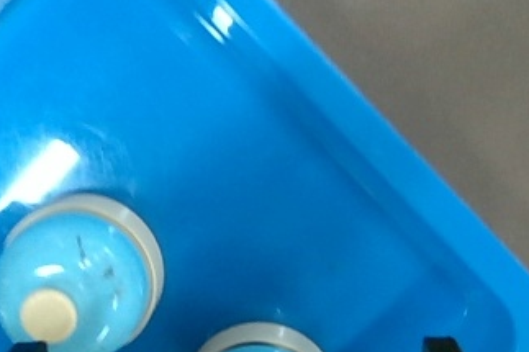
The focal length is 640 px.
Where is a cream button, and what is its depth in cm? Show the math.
Position in the image: (49, 313)
Edges: (20, 315), (76, 315)
Apparent span = 76 - 20 = 56 px
Real span: about 1.9 cm
Depth = focal length * real span / apparent span = 640 * 1.9 / 56 = 21.7 cm
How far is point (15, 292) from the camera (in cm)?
22.9
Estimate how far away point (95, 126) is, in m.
0.256
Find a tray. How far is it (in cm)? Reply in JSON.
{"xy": [79, 45], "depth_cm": 25.0}
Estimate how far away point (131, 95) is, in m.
0.253
